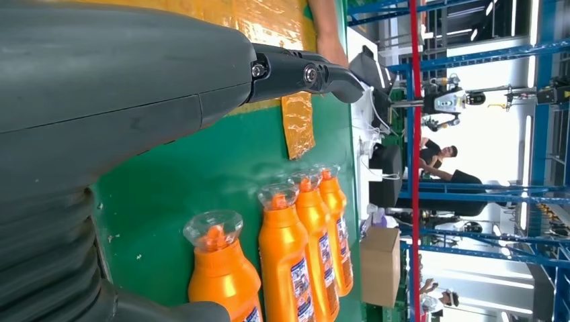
- Please tell me the depth of the point at column 203, row 249 as seen from the camera. Measure in cm. Roughly is fine.
- 32 centimetres
- depth from camera for the point at column 184, row 239
Measure in cm. Roughly is fine.
- 32 centimetres
- Distance of the point at column 193, row 236 from the lens? Measure in cm. Roughly is fine.
- 32 centimetres
- How far off is the point at column 208, row 270 from whoever took this picture? Measure in cm. Roughly is fine.
- 32 centimetres
- What is the true 3D distance from the point at column 208, row 270 to the point at column 230, row 283? Measure in cm. Roughly is fine.
- 3 centimetres
